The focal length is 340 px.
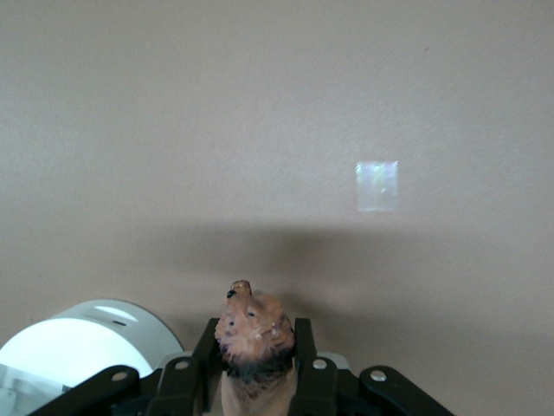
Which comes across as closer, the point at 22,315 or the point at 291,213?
the point at 291,213

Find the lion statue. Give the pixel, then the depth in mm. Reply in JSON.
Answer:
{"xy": [253, 329], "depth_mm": 130}

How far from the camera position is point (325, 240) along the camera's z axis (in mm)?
211

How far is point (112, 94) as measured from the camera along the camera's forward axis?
0.220m

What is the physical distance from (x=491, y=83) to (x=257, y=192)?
15.4cm

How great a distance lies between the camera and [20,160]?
229 millimetres

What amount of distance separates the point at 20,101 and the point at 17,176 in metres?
0.051

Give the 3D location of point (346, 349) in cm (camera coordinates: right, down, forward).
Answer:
(4.3, 8.8, 21.2)

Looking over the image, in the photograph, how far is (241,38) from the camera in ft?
0.690

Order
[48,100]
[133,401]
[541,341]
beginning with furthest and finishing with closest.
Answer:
[48,100] → [541,341] → [133,401]

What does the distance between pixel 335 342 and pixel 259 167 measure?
121 mm

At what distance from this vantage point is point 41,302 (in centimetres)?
23.1

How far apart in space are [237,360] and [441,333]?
0.140m

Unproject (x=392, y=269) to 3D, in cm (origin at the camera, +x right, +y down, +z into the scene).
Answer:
(7.0, 3.6, 20.8)

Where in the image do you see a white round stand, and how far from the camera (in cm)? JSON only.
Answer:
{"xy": [87, 341], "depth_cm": 19.0}

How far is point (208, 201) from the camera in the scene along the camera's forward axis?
0.217 metres

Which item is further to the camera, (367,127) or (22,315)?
(22,315)

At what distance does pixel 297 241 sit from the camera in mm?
212

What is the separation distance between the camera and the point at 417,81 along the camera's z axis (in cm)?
20.1
